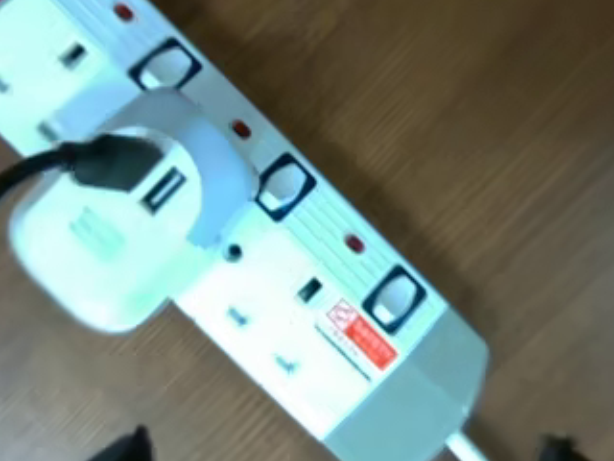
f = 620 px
Which object lies further away from the lens, the spot at pixel column 152, row 58 or the white adapter at column 112, row 223?
a: the white adapter at column 112, row 223 b: the spot at pixel column 152, row 58
b
Give me the range from the camera to the socket at column 311, row 310.
a: 55.9 cm b: 21.1 cm c: 34.3 cm d: 12.9 cm
b
What depth would a depth sensor at the camera report for the spot at pixel column 271, row 85?
a: 23.1 cm b: 40.1 cm
a
how far away is the spot at pixel column 89, row 70 from the camera in this shot
a: 72.8 cm b: 11.2 cm c: 20.8 cm d: 39.0 cm
c
What's the z-distance of the spot at pixel column 446, row 20 from the camera?
a: 11.7 cm b: 22.9 cm c: 86.4 cm d: 44.4 cm
b
